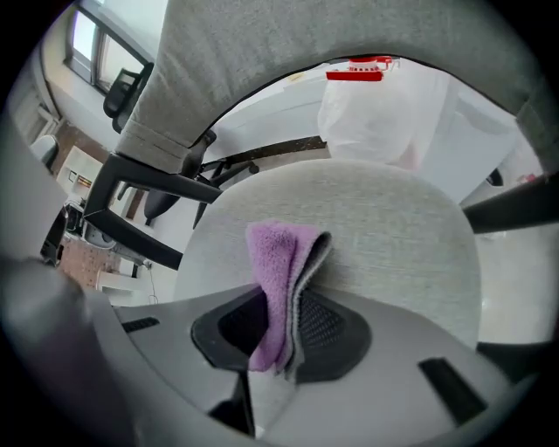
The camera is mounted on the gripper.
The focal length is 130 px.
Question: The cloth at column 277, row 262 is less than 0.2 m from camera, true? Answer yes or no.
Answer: Yes

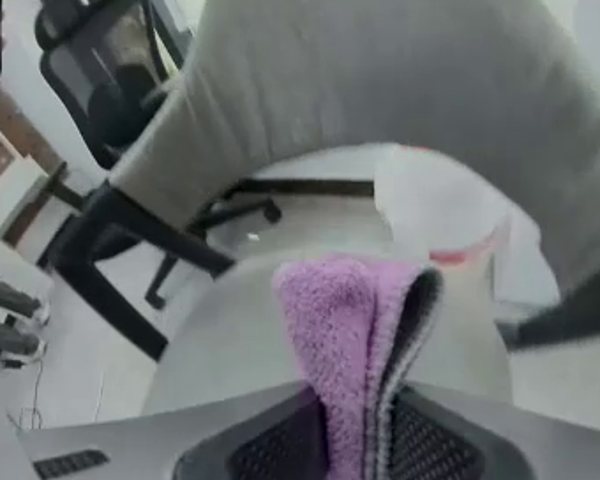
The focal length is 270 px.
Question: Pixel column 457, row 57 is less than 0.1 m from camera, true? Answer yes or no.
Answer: No

